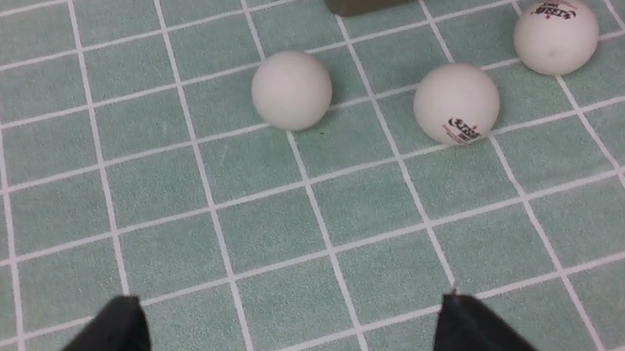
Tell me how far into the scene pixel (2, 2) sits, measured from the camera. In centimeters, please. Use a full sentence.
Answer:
Measured from the camera, pixel (2, 2) is 44.1 centimeters away.
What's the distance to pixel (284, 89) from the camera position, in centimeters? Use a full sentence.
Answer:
Relative to the camera, pixel (284, 89) sits at a depth of 37.1 centimeters.
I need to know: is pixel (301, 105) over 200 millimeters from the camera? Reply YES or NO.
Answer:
YES
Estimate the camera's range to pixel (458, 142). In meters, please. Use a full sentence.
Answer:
From where the picture was taken, pixel (458, 142) is about 0.375 meters away.
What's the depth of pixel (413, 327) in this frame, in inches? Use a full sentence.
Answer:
The distance between the lens and pixel (413, 327) is 13.6 inches.
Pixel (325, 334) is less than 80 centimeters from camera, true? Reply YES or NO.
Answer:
YES
